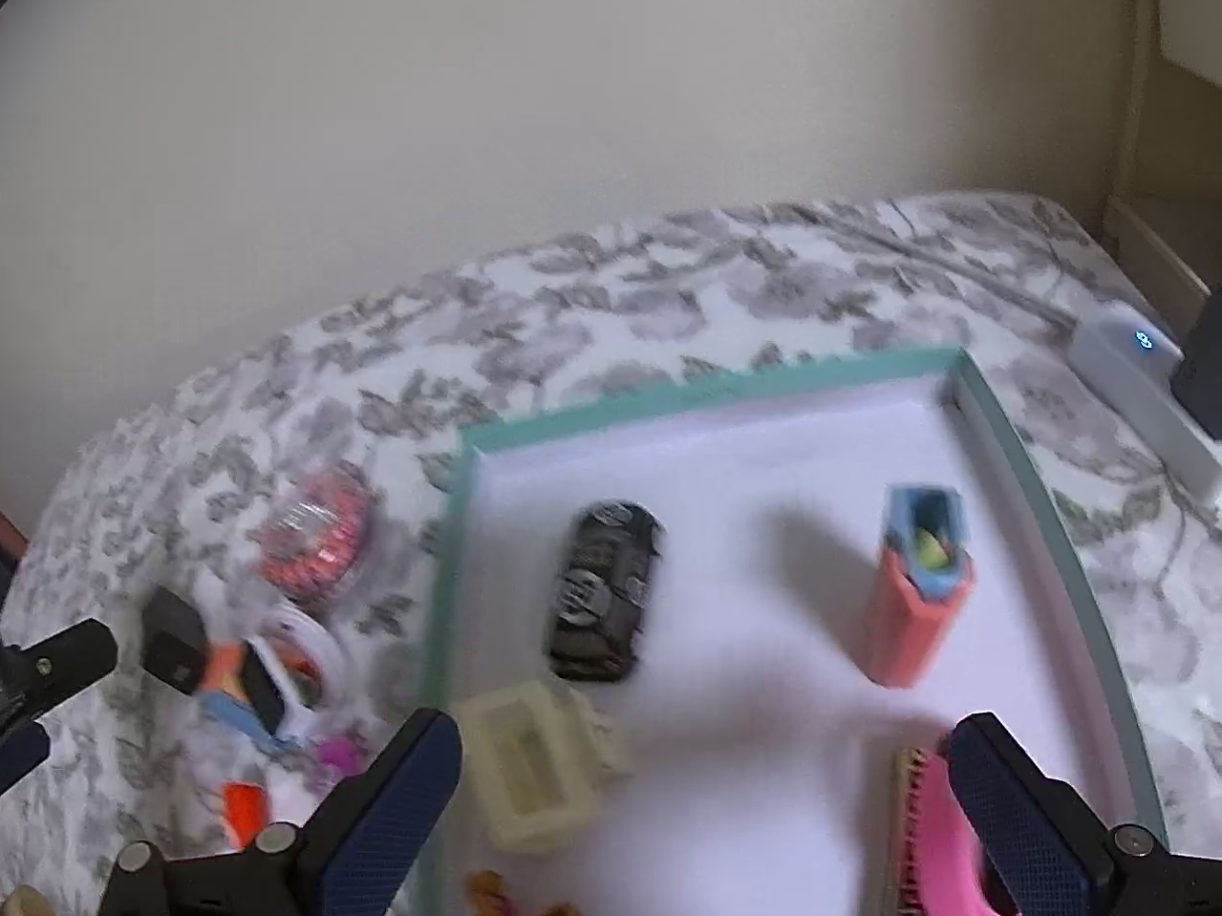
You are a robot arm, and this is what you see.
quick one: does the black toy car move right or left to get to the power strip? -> right
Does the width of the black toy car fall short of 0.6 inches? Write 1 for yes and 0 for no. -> 0
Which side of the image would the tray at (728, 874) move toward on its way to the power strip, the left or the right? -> right
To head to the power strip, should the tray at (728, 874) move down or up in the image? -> up
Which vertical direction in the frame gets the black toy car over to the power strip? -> up
